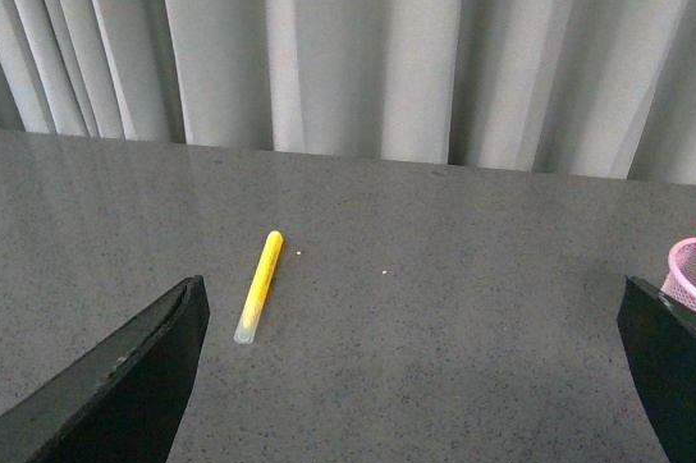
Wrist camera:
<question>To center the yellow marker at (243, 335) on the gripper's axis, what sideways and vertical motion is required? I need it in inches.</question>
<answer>Left: 4 inches; down: 9 inches.</answer>
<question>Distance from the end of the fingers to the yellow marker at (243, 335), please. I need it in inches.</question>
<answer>About 13 inches.</answer>
